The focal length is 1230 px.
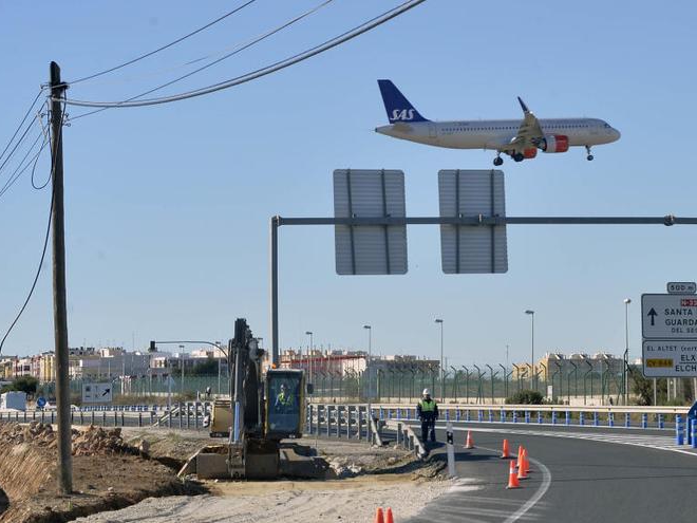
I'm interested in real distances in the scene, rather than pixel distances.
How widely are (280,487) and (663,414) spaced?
2527 cm

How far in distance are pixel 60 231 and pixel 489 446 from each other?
50.8 feet

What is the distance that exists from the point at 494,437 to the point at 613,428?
294 inches

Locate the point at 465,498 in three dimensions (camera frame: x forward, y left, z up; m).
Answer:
(18.94, -1.81, -3.66)

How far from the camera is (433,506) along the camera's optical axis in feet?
59.3

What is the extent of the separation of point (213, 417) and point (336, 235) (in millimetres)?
9419

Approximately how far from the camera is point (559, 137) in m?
61.0

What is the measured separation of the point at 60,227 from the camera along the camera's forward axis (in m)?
23.8

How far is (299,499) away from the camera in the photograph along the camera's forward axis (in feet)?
70.1

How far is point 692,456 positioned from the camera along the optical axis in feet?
85.4

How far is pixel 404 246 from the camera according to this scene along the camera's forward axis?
26990 millimetres

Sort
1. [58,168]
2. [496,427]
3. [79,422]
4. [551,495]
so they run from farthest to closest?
[79,422] → [496,427] → [58,168] → [551,495]

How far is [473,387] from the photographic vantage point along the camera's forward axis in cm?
7106

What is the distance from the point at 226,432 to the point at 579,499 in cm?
1739

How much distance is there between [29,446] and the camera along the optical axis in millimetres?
36142

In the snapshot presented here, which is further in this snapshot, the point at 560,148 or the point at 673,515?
the point at 560,148

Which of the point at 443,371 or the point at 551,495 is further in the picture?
the point at 443,371

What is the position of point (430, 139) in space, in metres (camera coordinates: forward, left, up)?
(66.96, -4.48, 6.64)

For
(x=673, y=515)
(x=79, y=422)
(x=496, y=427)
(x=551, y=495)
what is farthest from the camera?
(x=79, y=422)

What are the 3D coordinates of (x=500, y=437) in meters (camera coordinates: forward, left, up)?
(39.37, -4.88, -5.68)

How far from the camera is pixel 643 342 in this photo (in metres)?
26.8

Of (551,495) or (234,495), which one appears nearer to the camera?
(551,495)

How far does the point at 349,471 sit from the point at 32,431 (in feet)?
49.0
